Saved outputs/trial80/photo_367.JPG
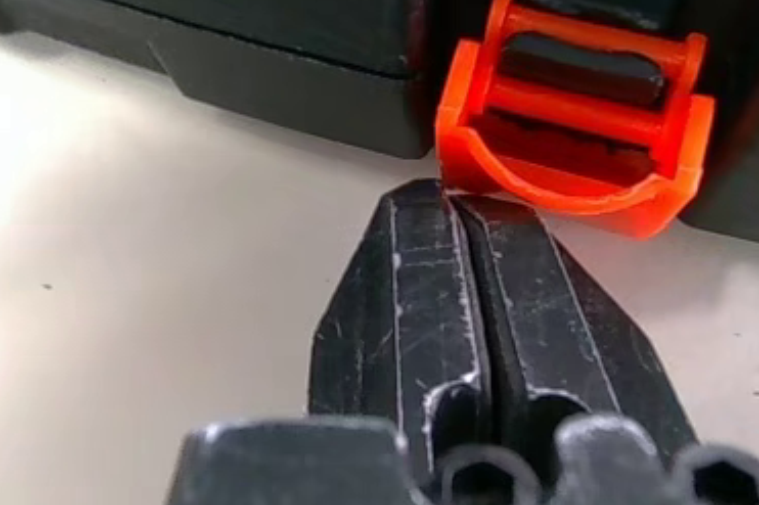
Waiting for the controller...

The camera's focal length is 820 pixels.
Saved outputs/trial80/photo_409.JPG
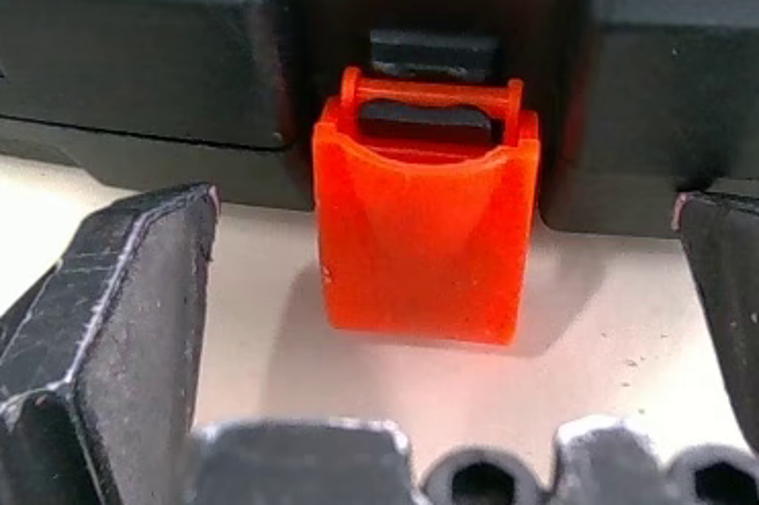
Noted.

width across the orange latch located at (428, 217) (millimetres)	28
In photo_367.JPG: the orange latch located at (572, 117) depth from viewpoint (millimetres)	91
